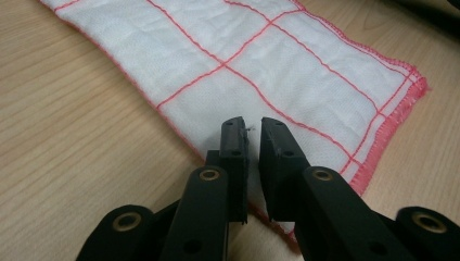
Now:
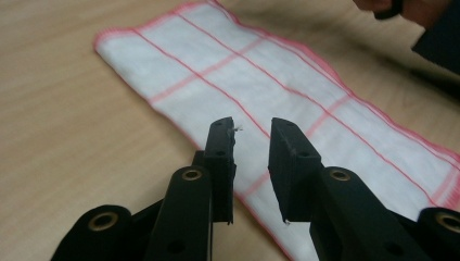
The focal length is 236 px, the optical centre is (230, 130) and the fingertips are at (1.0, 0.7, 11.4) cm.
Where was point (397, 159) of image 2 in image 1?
[344, 69]
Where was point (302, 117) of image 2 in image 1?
[240, 28]
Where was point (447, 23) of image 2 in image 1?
out of view
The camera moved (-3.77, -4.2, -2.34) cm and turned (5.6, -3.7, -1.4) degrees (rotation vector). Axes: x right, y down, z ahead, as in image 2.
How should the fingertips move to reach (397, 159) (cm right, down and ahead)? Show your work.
Match in image 1: (344, 69)
Lens distortion: small
With the camera's turn undone = (344, 69) rotated by (-5.6, 3.7, 1.4) degrees = (362, 94)
Disparity in y = 94 - 159 = -65 px
Pixels from centre = 94 - 130 = -36 px
Depth = (focal length · move down - pixels from centre · move ahead) / disparity = (236 · (-4.2) - (-36) · (-2.34)) / (-65) = (-991.2 - 84.24) / (-65) = -1075.44 / (-65) = 16.5 cm
Right of the camera ≈ 11.8 cm
Down from the camera ≈ 2.0 cm
Offset = (right, down, depth) - fingertips = (11.8, 2.0, 16.5) - (1.0, 0.7, 11.4) = (10.8, 1.3, 5.1) cm
Would closing now pinch that exact spot? no
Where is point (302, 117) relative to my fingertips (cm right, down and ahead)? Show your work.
Match in image 1: (240, 28)
Lens distortion: small
With the camera's turn undone = (240, 28) rotated by (-5.6, 3.7, 1.4) degrees = (257, 54)
Disparity in y = 54 - 117 = -63 px
Pixels from centre = 54 - 130 = -76 px
Depth = (focal length · move down - pixels from centre · move ahead) / disparity = (236 · (-4.2) - (-76) · (-2.34)) / (-63) = (-991.2 - 177.84) / (-63) = -1169.04 / (-63) = 18.6 cm
Right of the camera = (x - centre x) · depth / focal length = (302 - 230) · 18.6 / 236 = 5.7 cm
Down from the camera = (y - centre y) · depth / focal length = (117 - 130) · 18.6 / 236 = -1.0 cm
Offset = (right, down, depth) - fingertips = (5.7, -1.0, 18.6) - (1.0, 0.7, 11.4) = (4.7, -1.7, 7.2) cm
Would closing now pinch that exact spot? no
